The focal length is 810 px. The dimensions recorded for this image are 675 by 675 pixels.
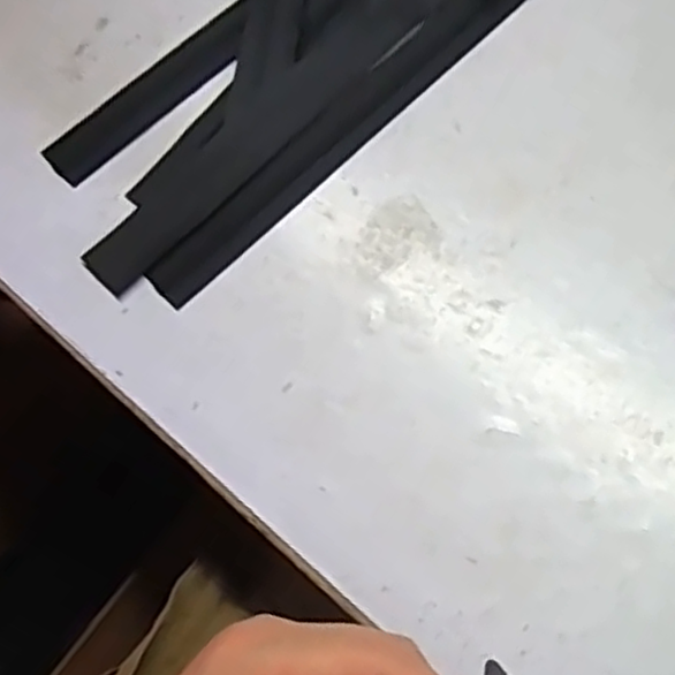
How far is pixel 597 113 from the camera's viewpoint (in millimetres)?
427

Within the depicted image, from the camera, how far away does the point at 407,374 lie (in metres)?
0.397

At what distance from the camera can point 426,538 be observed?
0.372 meters

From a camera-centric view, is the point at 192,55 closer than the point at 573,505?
No

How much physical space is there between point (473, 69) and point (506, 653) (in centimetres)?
30.5

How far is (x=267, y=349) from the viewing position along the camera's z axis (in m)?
0.415

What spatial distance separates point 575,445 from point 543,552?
5.3cm

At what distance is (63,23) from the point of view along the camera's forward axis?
1.615 feet

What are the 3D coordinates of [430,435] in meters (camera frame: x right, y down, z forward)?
(0.046, 0.048, 0.386)

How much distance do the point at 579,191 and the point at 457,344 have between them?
10.8cm

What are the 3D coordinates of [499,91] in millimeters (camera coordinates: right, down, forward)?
(90, -135, 439)

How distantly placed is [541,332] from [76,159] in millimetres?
267

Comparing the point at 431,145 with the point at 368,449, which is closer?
the point at 368,449

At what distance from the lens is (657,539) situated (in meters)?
0.355

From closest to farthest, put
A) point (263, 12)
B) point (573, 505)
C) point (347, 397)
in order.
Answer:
point (573, 505), point (347, 397), point (263, 12)

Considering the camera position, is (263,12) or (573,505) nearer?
(573,505)

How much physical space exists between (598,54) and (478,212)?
119 mm

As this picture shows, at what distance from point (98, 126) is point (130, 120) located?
0.018 meters

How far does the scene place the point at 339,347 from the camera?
407mm

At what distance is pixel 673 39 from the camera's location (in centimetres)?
43.6

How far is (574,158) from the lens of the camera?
0.422 meters

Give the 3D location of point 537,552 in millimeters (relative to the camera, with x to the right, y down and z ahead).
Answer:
(93, 99, 360)

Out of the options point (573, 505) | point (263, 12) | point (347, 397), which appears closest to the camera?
point (573, 505)
